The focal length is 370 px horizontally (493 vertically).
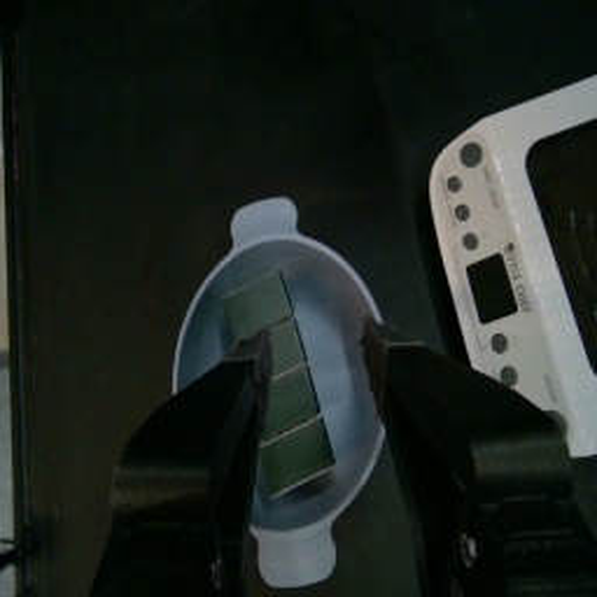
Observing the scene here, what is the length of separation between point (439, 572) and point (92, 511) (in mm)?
221

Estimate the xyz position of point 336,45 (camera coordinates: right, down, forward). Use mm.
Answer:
(28, -145, 281)

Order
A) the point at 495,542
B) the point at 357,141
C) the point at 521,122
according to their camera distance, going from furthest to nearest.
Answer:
the point at 357,141
the point at 521,122
the point at 495,542

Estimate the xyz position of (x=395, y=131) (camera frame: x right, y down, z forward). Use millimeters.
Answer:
(67, -88, 260)

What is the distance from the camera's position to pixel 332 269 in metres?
0.201

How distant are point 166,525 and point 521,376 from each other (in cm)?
19.3

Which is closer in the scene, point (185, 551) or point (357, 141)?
point (185, 551)

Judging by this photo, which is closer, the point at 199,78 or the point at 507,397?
the point at 507,397

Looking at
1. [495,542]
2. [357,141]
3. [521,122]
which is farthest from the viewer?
[357,141]

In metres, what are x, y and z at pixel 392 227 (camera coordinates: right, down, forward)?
(0.062, -0.035, 0.246)

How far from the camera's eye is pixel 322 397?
0.737ft

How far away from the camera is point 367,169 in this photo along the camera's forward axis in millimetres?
257

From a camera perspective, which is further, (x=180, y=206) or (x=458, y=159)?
(x=180, y=206)

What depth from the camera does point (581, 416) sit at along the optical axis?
0.185 m

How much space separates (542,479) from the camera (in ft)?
0.231

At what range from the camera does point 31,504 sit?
9.36 inches

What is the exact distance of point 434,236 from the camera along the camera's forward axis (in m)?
0.241

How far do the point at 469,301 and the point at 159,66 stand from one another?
0.272 meters

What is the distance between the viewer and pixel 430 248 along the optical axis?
9.45 inches

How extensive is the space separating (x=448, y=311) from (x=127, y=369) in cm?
21.4

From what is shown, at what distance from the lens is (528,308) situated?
7.82 inches

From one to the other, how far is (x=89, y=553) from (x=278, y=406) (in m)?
0.146

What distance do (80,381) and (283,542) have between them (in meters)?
0.167
